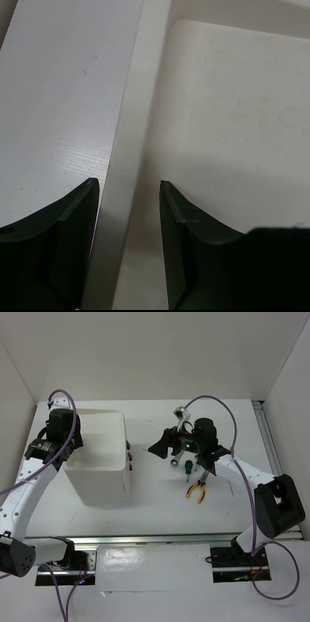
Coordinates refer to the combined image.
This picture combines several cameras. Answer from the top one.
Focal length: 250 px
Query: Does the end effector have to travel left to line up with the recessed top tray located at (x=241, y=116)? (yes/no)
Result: no
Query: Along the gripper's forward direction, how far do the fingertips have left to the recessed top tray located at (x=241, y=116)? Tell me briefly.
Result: Still 1.4 inches.
